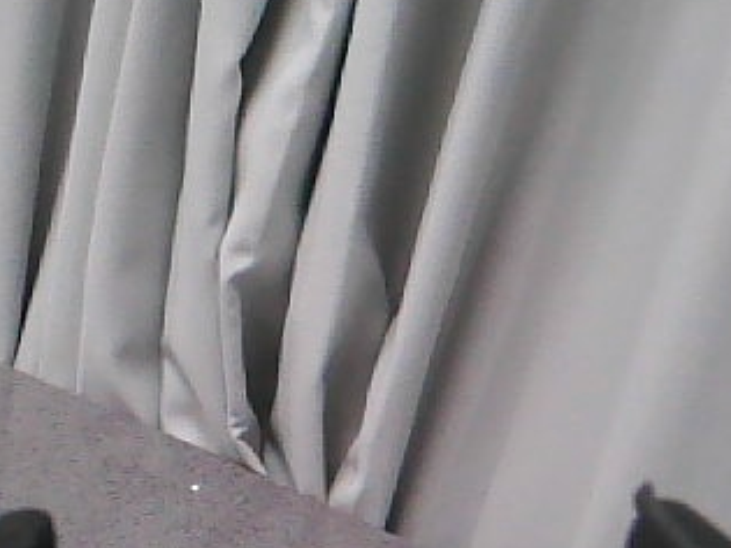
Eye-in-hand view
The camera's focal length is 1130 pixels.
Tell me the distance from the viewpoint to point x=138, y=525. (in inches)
Roughly 25.4 inches

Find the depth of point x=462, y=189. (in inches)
Roughly 25.8 inches

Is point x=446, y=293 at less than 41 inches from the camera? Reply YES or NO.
YES

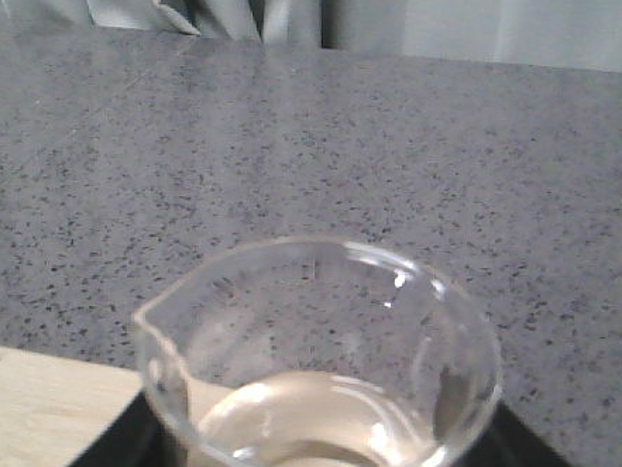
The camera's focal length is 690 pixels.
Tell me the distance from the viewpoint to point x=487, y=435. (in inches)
Roughly 3.6 inches

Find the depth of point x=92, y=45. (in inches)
Roughly 18.0 inches

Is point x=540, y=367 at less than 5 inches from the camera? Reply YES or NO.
NO

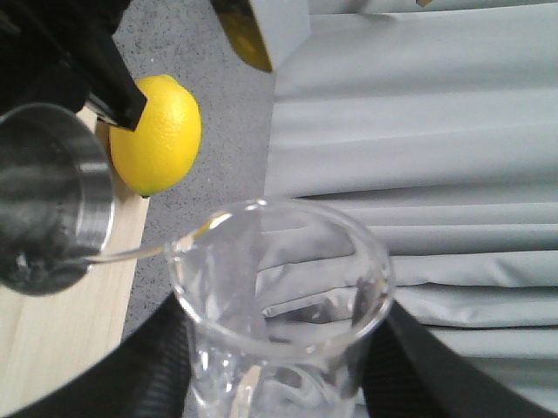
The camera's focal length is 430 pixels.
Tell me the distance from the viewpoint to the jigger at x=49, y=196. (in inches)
Roughly 4.8 inches

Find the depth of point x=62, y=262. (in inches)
Roughly 4.7 inches

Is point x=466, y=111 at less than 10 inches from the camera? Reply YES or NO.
NO

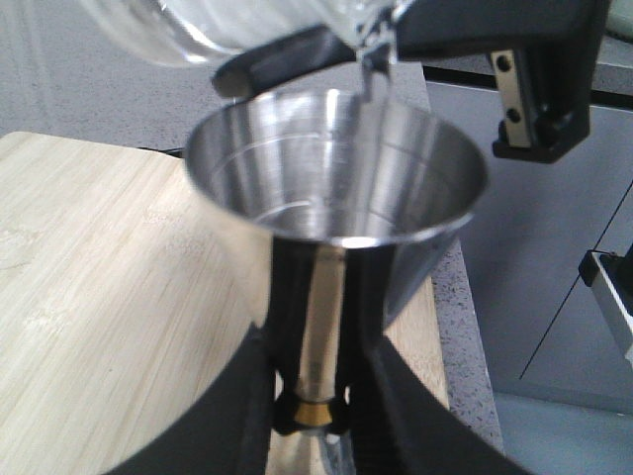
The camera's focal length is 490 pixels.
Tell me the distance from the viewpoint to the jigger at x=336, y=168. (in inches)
Roughly 4.6 inches

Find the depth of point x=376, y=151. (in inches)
Roughly 4.5 inches

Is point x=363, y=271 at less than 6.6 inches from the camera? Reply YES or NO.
YES

